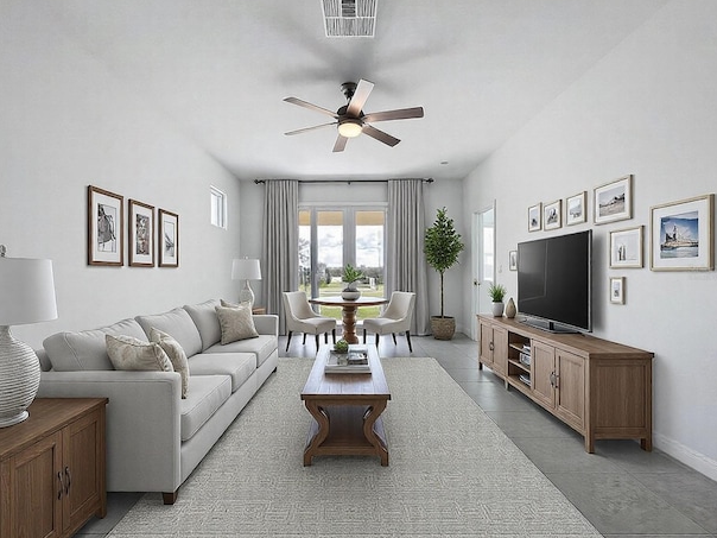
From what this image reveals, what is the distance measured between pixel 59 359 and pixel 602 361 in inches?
127

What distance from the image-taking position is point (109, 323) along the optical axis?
3313 mm

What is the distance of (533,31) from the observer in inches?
113

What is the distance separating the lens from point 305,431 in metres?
3.08

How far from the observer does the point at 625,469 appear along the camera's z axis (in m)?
2.52

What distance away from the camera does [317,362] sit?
3.36 meters

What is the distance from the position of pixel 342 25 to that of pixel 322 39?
0.32 metres

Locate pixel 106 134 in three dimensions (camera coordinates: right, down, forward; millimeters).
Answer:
(-1965, -1044, 3311)

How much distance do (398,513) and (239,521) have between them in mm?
755

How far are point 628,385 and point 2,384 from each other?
3.35 m

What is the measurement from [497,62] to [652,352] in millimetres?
2343

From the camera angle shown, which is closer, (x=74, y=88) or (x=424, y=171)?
(x=74, y=88)

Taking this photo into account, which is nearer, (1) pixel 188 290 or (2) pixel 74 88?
(2) pixel 74 88

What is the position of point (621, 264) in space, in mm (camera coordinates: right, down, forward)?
(1886, -34, 3089)

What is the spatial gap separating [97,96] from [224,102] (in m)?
1.13

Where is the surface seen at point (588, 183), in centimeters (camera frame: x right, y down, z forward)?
(188, -70, 353)

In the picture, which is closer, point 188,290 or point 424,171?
point 188,290

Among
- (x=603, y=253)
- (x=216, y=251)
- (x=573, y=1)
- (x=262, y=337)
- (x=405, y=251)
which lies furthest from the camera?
(x=405, y=251)

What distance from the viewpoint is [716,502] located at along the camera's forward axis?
2159mm

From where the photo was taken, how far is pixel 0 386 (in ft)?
5.45

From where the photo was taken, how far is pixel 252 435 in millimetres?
3016

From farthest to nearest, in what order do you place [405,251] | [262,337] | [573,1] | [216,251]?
[405,251] → [216,251] → [262,337] → [573,1]

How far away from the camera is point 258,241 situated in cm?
759
